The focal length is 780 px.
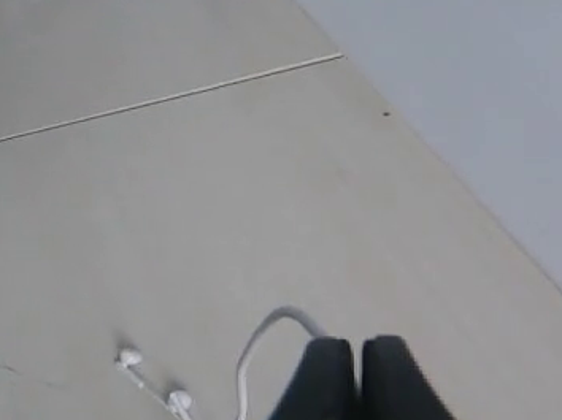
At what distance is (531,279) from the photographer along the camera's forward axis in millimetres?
660

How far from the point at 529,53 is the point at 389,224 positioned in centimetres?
20.1

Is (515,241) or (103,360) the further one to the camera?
(515,241)

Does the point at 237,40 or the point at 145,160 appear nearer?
the point at 145,160

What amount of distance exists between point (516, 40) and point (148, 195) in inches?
14.07

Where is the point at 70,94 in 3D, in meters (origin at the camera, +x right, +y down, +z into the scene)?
(-0.221, -0.123, 0.846)

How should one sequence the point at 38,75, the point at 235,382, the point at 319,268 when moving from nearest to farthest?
the point at 235,382 < the point at 319,268 < the point at 38,75

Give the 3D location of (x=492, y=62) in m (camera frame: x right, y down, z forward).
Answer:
(0.177, -0.123, 0.639)

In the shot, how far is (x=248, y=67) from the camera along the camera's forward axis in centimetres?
88.0

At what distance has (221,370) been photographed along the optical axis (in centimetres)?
60.5

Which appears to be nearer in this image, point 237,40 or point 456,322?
point 456,322

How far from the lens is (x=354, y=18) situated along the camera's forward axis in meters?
0.842

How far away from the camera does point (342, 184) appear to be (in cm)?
74.4

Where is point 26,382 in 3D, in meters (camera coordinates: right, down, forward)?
(-0.186, 0.127, 0.603)

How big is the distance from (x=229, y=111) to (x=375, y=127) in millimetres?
154

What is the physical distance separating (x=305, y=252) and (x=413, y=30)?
0.793 feet

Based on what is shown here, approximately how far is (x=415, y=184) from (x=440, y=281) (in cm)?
11.9

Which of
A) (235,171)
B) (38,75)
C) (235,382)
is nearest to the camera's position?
(235,382)

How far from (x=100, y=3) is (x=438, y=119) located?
0.465m

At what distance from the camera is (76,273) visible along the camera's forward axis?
2.213 ft

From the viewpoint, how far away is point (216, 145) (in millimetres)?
786

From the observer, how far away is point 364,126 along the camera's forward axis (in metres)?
0.805

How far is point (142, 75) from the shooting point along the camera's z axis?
2.855 ft
